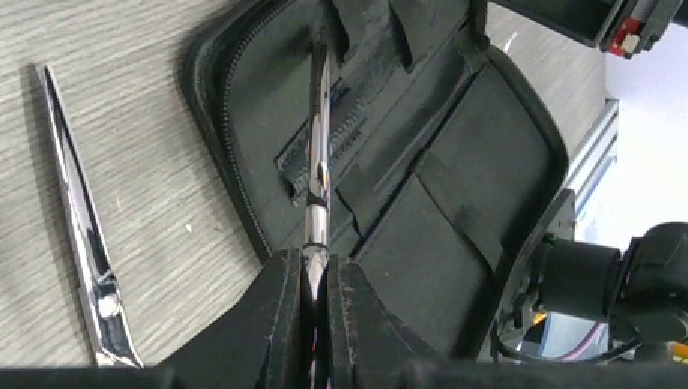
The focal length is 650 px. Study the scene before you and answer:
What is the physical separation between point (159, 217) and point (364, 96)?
4.74 inches

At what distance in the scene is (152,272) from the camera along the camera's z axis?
0.698 feet

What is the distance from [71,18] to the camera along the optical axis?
0.575 ft

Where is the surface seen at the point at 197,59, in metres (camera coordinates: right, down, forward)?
(-0.049, -0.045, 0.213)

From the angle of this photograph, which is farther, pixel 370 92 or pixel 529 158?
pixel 529 158

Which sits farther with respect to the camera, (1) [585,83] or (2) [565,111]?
(1) [585,83]

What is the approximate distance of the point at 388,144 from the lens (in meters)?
0.316

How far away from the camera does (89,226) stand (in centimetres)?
18.6

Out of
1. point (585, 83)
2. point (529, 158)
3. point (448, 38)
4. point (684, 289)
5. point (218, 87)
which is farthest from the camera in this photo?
point (585, 83)

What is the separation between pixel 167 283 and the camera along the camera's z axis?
0.218 m

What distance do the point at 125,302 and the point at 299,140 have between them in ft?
0.307

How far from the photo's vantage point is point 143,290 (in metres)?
0.210

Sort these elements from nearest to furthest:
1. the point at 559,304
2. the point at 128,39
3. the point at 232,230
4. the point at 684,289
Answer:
the point at 128,39
the point at 232,230
the point at 684,289
the point at 559,304

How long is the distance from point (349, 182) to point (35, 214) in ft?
0.479

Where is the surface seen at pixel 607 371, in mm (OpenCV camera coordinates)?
(14, 9, 35)

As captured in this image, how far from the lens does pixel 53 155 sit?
0.579 ft

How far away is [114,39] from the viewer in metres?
0.188

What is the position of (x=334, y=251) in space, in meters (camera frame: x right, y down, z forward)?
(-0.005, 0.025, 0.283)

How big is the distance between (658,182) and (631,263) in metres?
0.327

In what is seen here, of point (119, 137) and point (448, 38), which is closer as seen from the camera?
point (119, 137)

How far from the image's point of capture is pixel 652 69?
0.720 meters

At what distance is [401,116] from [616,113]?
1.752ft

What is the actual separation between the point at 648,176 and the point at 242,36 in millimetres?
697
